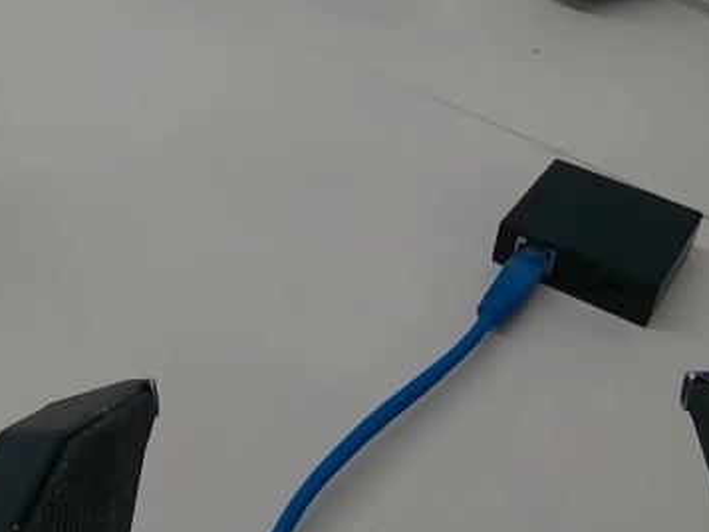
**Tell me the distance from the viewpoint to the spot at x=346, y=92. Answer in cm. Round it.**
36 cm

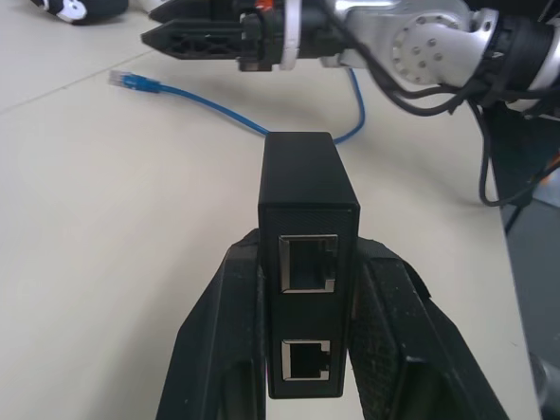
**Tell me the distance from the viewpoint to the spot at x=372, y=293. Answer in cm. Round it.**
7 cm

